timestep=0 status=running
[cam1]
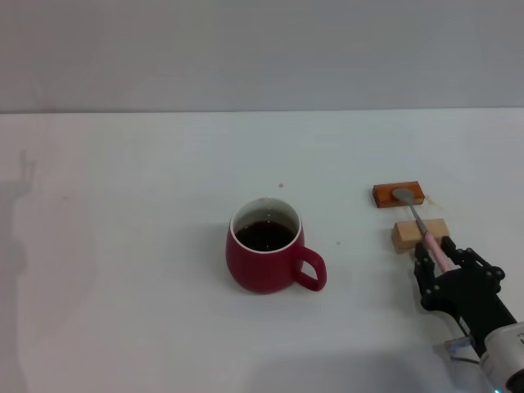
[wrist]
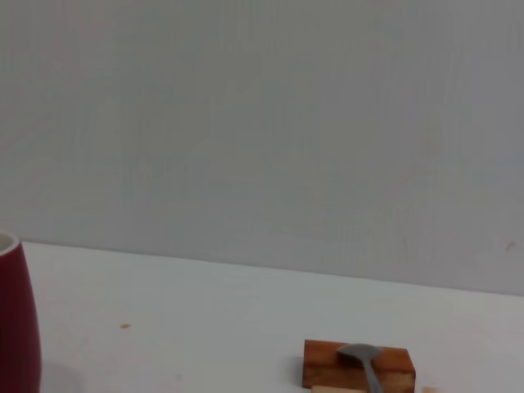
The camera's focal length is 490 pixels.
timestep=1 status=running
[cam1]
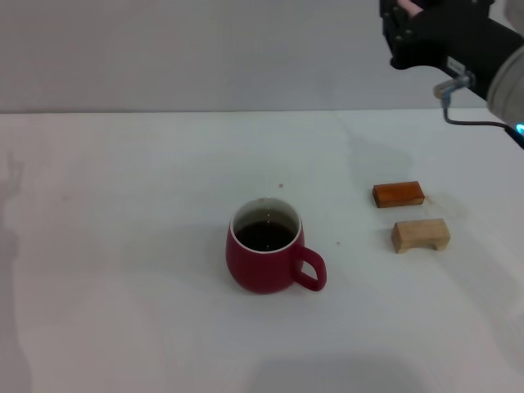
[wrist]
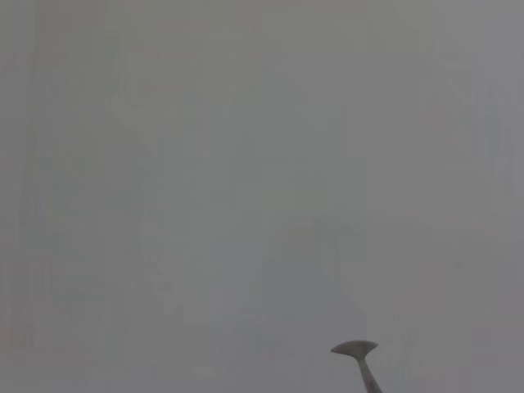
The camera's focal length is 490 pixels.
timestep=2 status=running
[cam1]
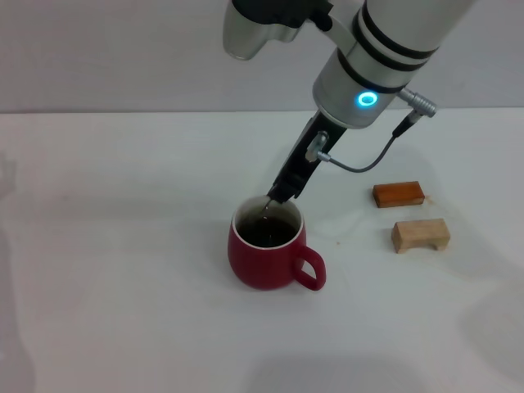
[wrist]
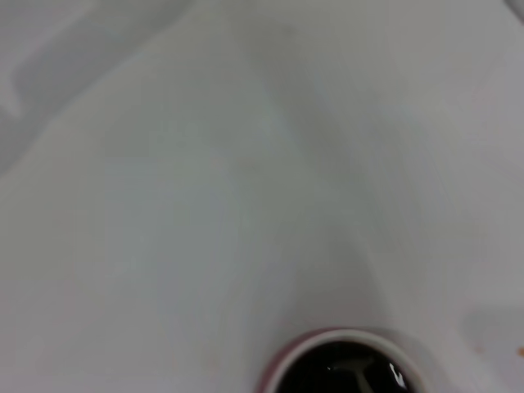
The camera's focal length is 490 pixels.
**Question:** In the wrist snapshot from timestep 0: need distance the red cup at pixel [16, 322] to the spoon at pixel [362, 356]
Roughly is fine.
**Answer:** About 0.17 m apart.

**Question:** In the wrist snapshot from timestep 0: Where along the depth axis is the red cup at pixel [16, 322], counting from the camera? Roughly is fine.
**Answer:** The camera is 0.21 m from the red cup at pixel [16, 322].

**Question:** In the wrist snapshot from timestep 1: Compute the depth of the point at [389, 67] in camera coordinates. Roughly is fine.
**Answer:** It's roughly 0.32 m from the lens.

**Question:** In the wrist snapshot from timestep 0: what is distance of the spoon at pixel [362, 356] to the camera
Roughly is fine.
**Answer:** 0.27 m from the camera.

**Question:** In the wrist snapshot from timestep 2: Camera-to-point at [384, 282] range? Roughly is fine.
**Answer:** Looks like 0.33 m.

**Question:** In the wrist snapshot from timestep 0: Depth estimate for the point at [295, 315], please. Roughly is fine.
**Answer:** The camera is 0.37 m from the point at [295, 315].

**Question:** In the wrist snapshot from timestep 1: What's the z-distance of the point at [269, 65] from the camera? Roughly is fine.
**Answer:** 0.33 m, roughly.

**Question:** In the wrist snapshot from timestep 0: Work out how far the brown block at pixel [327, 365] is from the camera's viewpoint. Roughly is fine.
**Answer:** Somewhere near 0.27 m.

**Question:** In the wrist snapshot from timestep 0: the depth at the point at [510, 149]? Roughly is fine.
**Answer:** Its depth is about 0.41 m.

